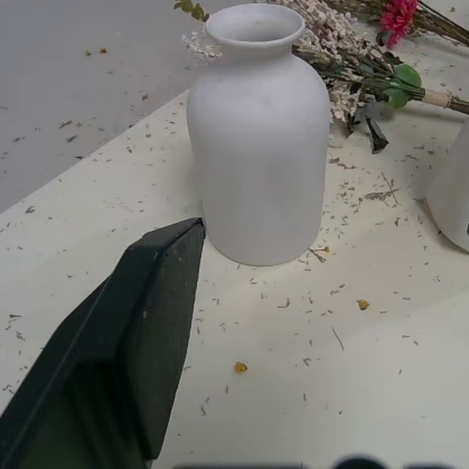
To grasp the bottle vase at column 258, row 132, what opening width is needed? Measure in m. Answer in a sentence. The width of the bottle vase at column 258, row 132 is 0.071 m.
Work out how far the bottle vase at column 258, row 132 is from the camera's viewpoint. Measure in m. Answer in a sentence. The estimated depth of the bottle vase at column 258, row 132 from the camera is 0.205 m.
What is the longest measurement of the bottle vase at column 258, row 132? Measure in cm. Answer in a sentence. Measured end to end, the bottle vase at column 258, row 132 is approximately 14.7 cm.
